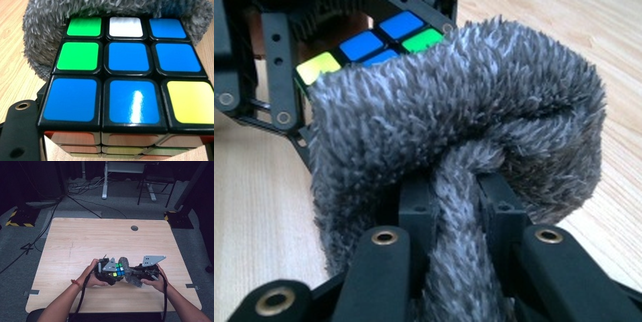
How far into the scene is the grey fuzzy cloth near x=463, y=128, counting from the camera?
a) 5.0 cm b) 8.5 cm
b
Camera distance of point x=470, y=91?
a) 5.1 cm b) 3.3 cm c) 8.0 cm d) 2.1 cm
c
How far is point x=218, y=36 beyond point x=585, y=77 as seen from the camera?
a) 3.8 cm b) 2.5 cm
b
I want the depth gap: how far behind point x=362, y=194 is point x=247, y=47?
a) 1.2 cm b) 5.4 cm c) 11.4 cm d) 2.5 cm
b
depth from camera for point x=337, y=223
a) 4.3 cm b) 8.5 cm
b
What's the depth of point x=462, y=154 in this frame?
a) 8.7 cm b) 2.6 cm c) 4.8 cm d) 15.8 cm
a
